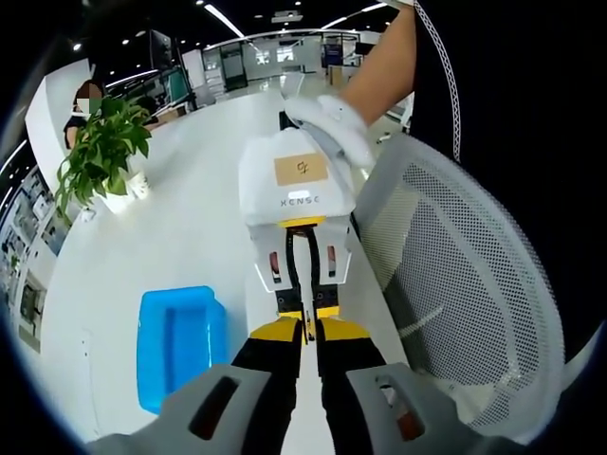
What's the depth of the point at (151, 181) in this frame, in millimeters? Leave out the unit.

501

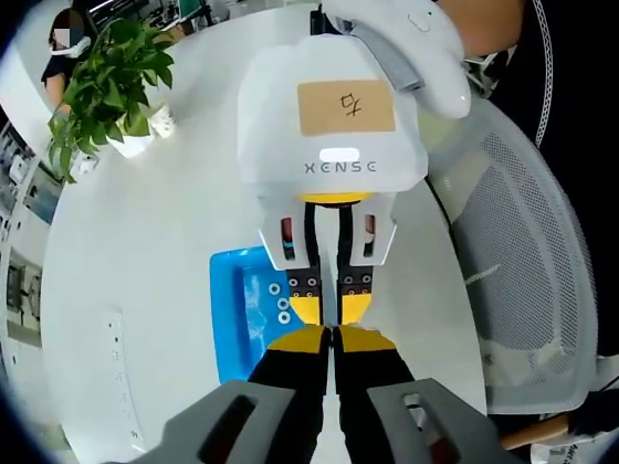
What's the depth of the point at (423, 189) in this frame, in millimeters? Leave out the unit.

330

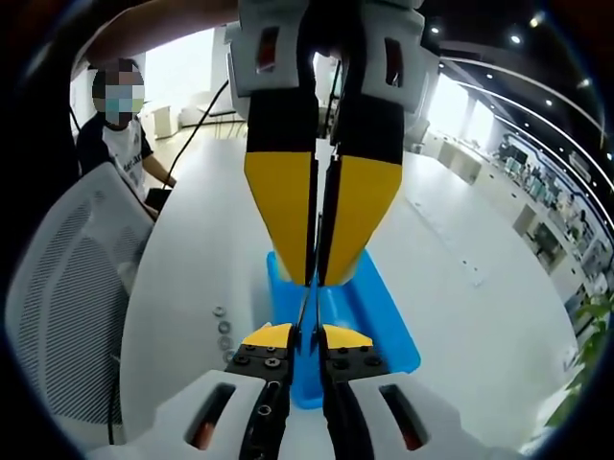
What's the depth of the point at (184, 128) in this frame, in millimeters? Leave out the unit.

3309

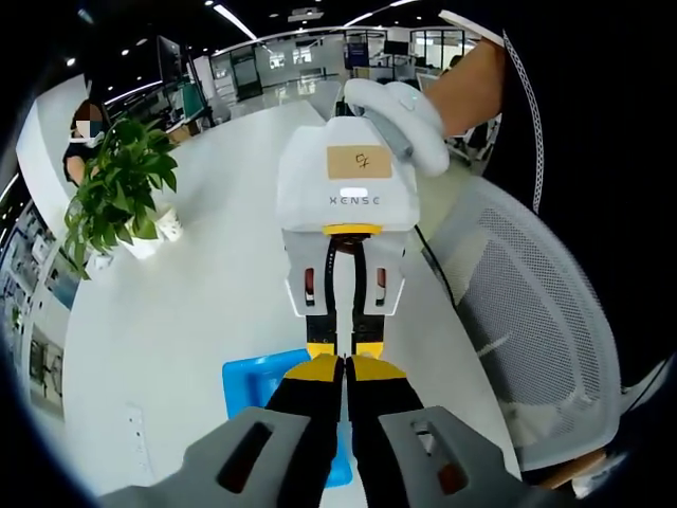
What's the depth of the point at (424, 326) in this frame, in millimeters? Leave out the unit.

288

